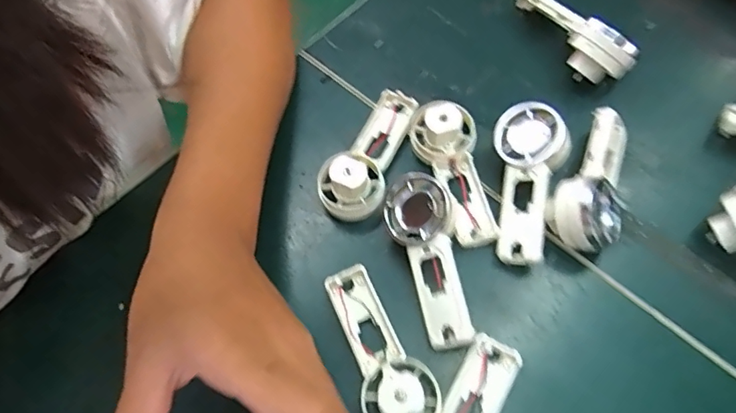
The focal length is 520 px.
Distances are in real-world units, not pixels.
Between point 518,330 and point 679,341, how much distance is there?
0.084m

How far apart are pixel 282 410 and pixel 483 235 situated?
168 mm

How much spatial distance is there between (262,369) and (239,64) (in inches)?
8.28

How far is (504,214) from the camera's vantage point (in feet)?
0.977

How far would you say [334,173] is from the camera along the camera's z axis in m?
0.300

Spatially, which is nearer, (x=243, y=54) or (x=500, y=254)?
(x=500, y=254)

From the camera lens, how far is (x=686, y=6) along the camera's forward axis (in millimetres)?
374

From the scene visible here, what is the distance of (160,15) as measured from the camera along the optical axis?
0.308 metres

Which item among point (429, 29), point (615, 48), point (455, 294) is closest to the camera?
point (455, 294)

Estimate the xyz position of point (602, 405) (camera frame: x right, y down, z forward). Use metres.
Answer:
(0.119, 0.101, 0.262)

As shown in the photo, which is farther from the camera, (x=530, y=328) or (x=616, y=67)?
(x=616, y=67)

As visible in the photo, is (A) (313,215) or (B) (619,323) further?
(A) (313,215)

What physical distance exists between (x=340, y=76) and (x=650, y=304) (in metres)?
0.243

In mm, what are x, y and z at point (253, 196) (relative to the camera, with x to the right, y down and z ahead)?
(-63, -5, 284)

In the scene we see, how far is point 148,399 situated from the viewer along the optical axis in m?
0.197

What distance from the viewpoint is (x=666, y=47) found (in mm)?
368

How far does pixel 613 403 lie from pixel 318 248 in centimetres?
17.9

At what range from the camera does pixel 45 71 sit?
0.219 m

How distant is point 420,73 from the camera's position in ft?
1.198

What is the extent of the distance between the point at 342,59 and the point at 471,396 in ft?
0.794

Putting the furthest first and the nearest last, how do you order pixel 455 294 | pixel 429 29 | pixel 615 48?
pixel 429 29 → pixel 615 48 → pixel 455 294

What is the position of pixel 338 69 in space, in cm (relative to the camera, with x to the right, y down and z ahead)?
(-2.1, -9.8, 37.0)

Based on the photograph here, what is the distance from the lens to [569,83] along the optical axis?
1.134 feet
